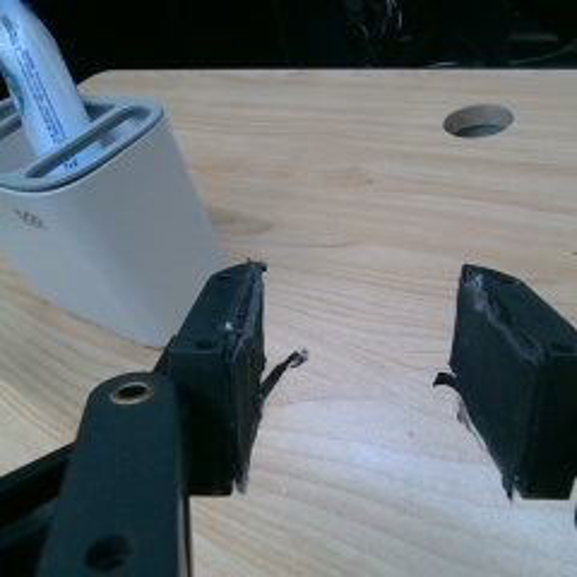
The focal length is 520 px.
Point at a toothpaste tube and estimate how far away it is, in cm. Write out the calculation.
Position in the image: (39, 80)
Edges: (4, 80), (60, 57)
Size in the image = sqrt((60 - 4)^2 + (80 - 57)^2) = 61 px
True size: about 3.1 cm
Depth = focal length * true size / size in the image = 520 * 3.1 / 61 = 26.4 cm
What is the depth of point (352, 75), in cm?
49.9
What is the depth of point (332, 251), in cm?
32.0
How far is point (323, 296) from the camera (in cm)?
29.4
